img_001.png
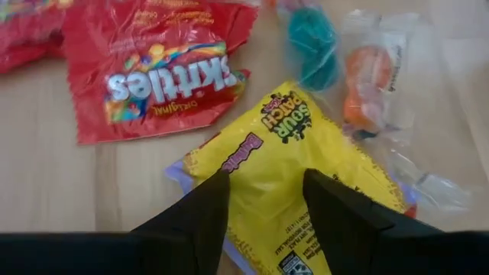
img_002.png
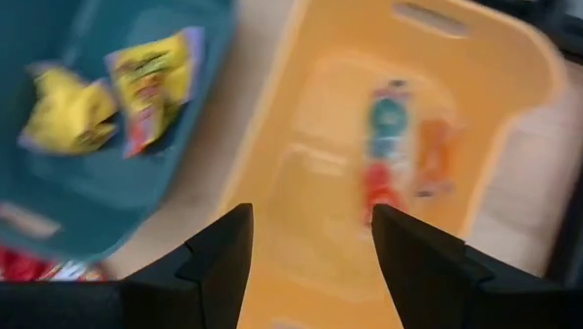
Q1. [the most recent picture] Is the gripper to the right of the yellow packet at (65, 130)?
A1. yes

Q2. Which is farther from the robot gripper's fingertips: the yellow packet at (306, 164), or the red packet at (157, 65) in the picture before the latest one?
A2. red packet

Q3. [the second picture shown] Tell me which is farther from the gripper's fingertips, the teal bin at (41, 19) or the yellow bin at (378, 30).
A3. teal bin

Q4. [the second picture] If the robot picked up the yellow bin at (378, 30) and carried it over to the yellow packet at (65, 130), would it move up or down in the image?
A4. down

